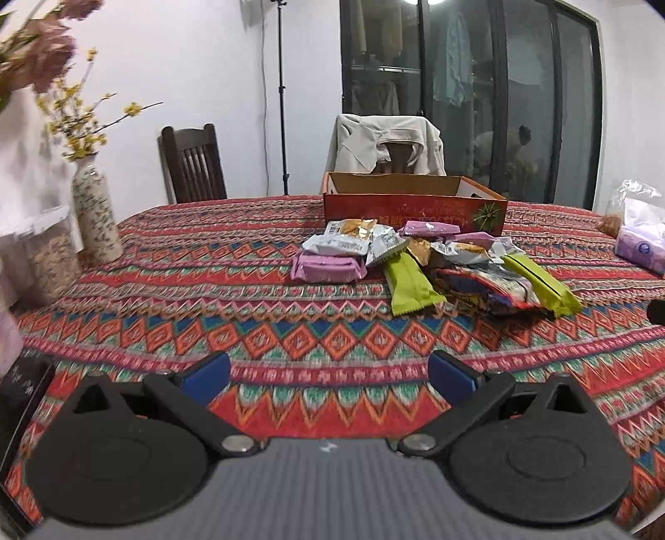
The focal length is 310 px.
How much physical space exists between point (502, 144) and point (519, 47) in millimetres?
859

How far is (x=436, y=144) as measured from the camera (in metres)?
1.264

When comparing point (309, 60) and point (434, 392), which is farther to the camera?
point (309, 60)

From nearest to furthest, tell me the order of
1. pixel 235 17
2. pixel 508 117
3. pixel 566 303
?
pixel 566 303, pixel 235 17, pixel 508 117

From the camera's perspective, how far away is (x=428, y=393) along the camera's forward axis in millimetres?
215

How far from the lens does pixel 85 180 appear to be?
0.370 metres

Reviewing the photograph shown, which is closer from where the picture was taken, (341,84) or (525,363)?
(525,363)

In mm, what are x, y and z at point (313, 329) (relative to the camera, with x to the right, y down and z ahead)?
(-16, 49, 290)

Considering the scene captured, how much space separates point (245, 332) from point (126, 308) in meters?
0.171

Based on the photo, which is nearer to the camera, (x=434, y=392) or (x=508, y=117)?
(x=434, y=392)

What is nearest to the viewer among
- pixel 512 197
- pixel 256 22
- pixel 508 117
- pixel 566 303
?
pixel 566 303

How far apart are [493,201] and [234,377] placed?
1.585 ft

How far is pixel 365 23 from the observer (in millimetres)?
1608

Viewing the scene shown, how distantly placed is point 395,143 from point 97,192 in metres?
1.229

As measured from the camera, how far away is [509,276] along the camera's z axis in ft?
0.987

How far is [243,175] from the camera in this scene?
1.504 metres

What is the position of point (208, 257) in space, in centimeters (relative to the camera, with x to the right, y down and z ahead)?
(-18.4, -2.9, 44.4)

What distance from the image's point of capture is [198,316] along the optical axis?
0.999 ft

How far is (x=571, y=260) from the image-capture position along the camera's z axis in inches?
16.36

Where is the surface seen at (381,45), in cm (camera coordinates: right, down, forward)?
(35.3, -160.4, 169.0)

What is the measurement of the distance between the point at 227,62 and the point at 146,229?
1099 mm

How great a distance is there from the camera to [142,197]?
727 mm

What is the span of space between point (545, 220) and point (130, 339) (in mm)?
829
